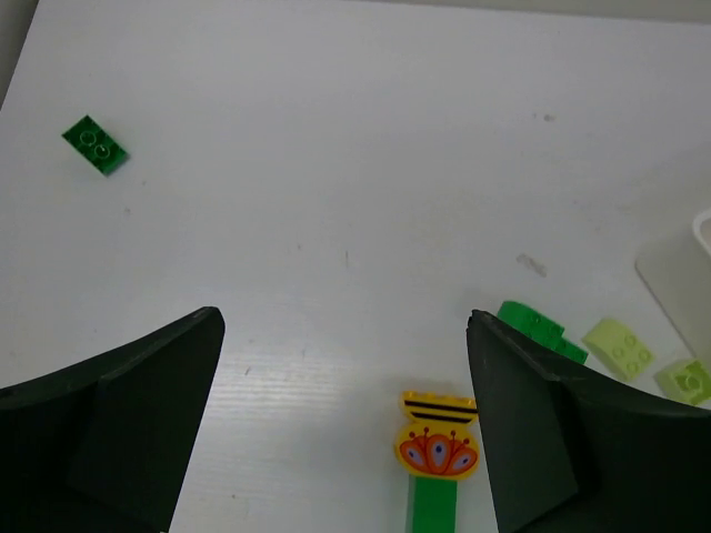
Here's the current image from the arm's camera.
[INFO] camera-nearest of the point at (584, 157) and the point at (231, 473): The point at (231, 473)
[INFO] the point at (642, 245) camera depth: 41.8 centimeters
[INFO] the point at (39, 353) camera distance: 37.5 centimeters
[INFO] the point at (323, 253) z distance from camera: 40.8 centimeters
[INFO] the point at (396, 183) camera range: 43.1 centimeters
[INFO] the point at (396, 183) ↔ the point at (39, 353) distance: 35.7 centimeters
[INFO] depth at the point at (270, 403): 36.8 centimeters
